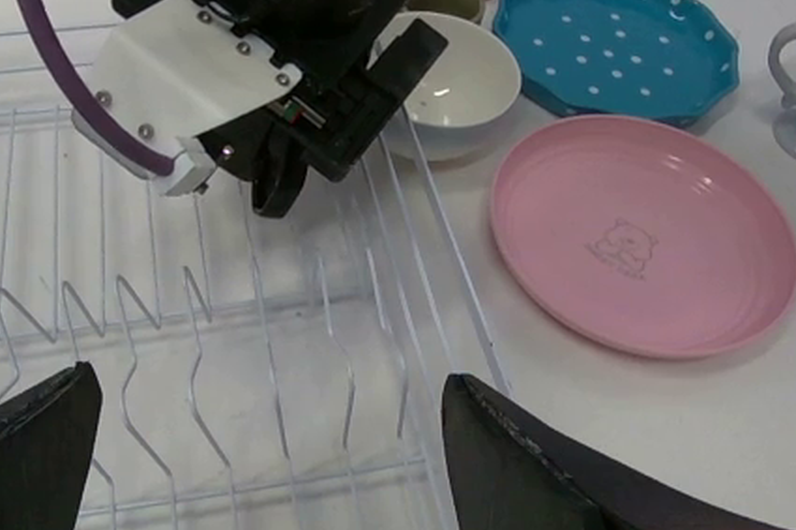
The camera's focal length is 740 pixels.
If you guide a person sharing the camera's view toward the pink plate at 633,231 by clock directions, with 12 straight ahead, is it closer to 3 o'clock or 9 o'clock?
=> 3 o'clock
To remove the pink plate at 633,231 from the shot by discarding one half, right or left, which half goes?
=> Right
